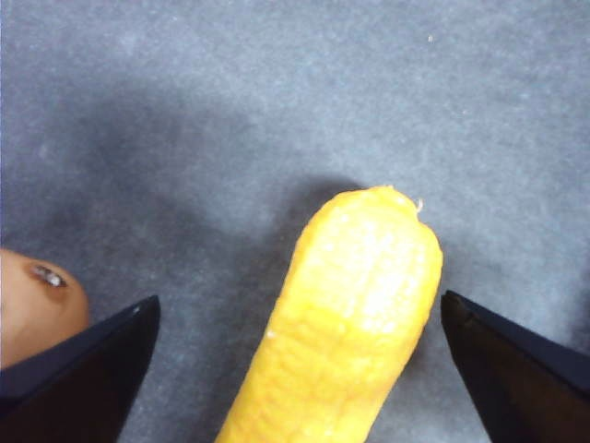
Query: In which direction and by how much should the end effector translate sideways to align with the cob? (Unit: m) Roughly is fine. Format: JSON Count right as positive.
Result: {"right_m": 0.01}
Query: In this wrist-cam shot, is the potato on the left or the right side of the fingers? Format: JSON
Result: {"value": "left"}
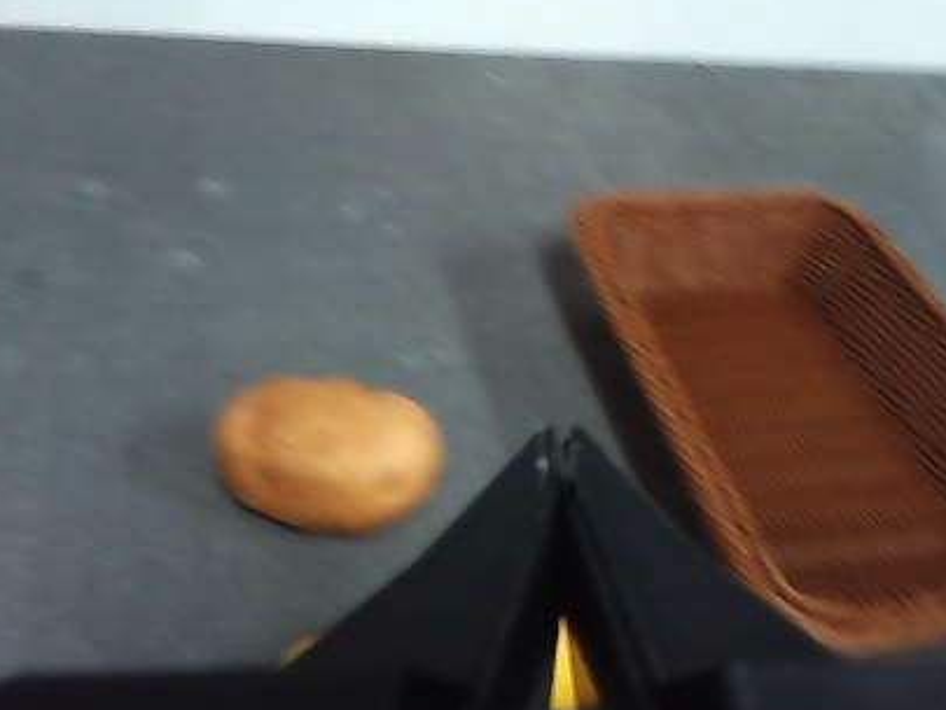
Query: In which direction and by how much should the end effector translate sideways to align with the potato? (Unit: m) Roughly is fine. Format: JSON Count right as positive.
Result: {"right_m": -0.09}
